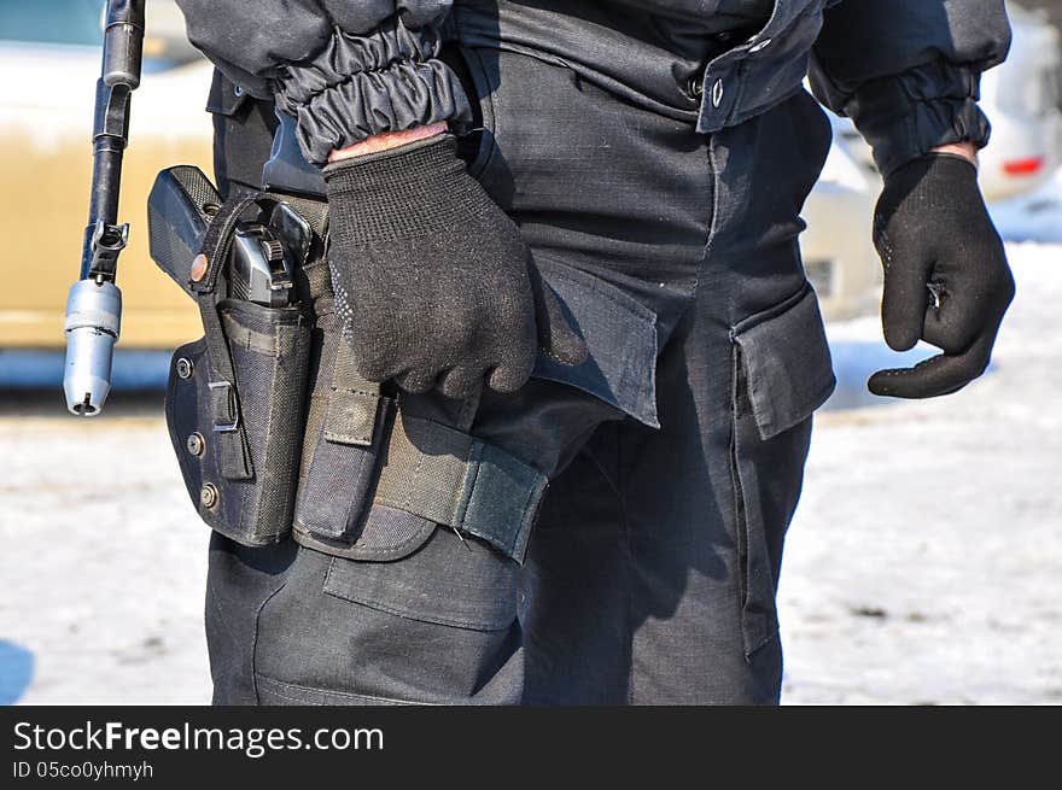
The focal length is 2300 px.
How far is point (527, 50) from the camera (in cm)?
124.1
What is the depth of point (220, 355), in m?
1.264
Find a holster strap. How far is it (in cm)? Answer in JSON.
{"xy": [219, 345], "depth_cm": 126.4}
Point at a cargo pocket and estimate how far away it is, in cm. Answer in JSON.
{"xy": [774, 443], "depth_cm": 142.4}
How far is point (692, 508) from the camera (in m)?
1.395
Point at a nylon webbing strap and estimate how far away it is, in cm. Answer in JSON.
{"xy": [460, 484], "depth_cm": 123.9}
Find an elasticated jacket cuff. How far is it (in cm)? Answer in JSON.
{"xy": [371, 89], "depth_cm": 116.7}
